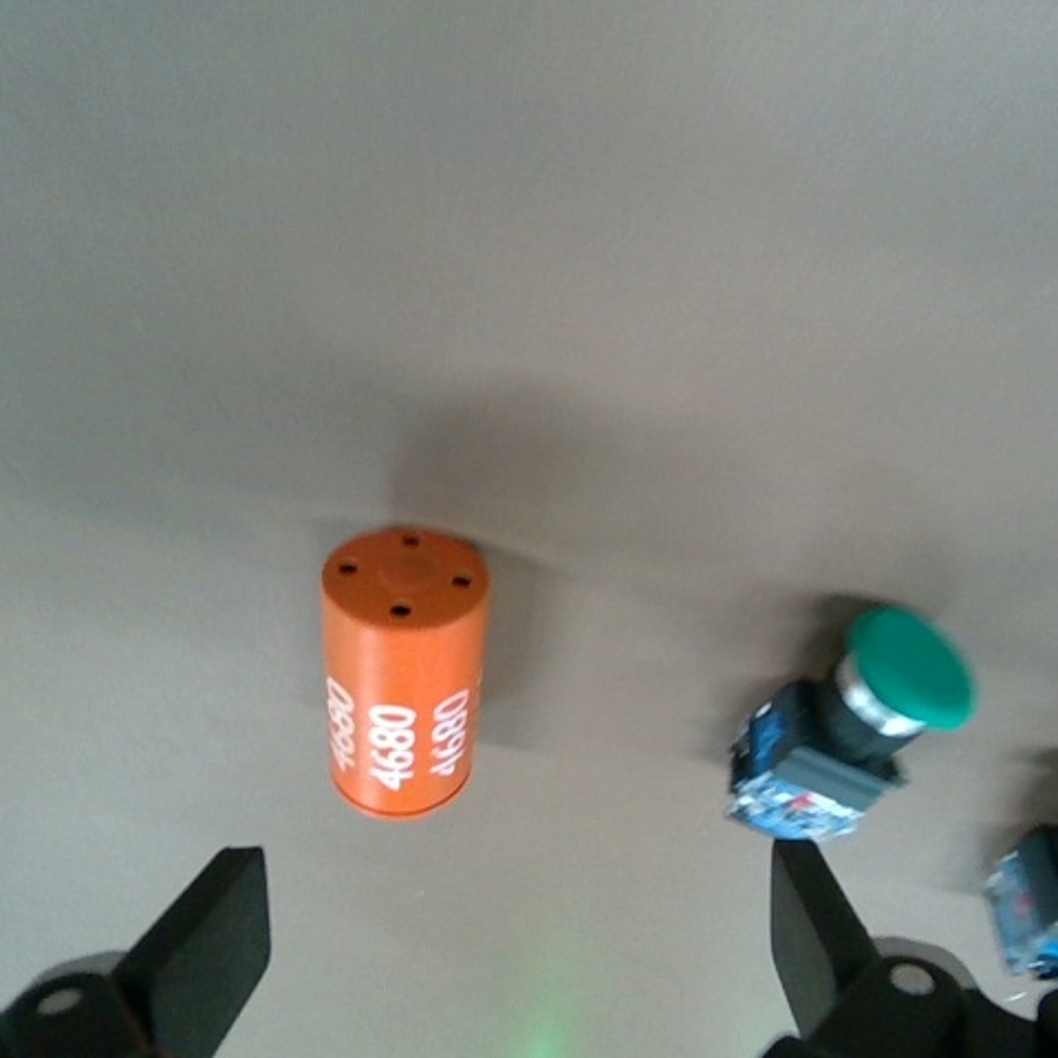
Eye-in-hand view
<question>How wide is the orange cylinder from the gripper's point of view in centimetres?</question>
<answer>4.4</answer>
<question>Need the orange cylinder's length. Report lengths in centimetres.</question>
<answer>9.0</answer>
